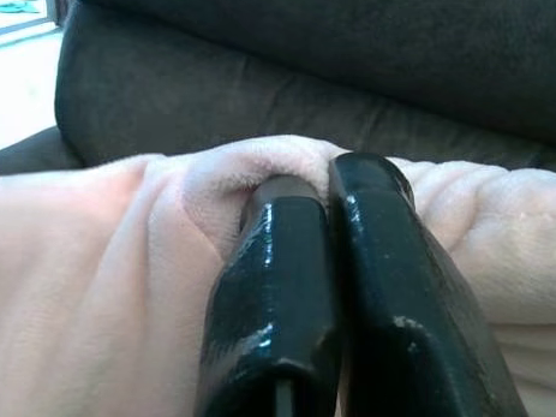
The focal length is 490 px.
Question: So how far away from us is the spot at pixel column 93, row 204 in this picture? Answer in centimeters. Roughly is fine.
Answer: 10

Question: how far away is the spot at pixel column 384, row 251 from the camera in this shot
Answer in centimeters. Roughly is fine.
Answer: 6

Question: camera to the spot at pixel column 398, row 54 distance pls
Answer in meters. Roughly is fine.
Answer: 0.47

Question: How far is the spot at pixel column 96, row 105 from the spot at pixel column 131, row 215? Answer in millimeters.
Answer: 582

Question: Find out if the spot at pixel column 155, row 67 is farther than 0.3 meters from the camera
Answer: yes

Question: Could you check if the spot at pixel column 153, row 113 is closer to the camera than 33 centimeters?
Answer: no

